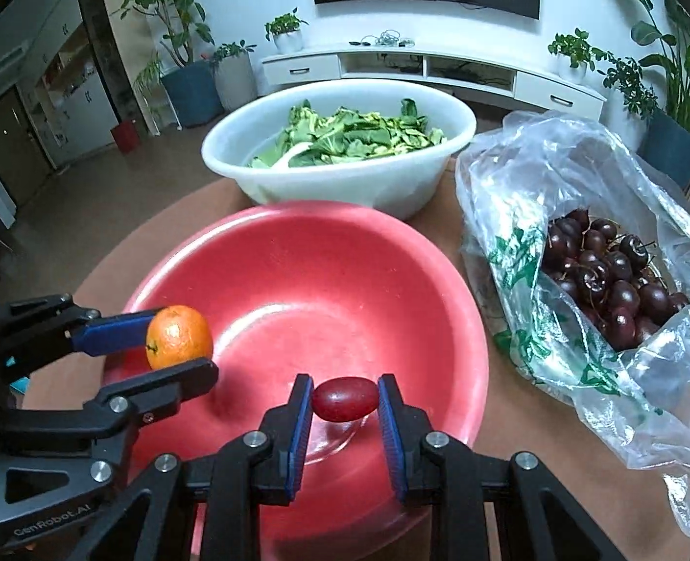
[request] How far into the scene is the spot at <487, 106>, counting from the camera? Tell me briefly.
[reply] It's about 1591 mm away.
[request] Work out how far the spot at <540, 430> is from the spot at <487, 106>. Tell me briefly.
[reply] Roughly 2098 mm in a straight line.
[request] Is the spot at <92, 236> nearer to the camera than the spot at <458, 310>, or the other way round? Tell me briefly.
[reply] The spot at <458, 310> is closer.
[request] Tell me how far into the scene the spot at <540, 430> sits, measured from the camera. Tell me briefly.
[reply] 132 mm or so.
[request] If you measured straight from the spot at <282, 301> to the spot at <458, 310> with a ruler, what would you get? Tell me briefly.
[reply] That's roughly 120 mm.
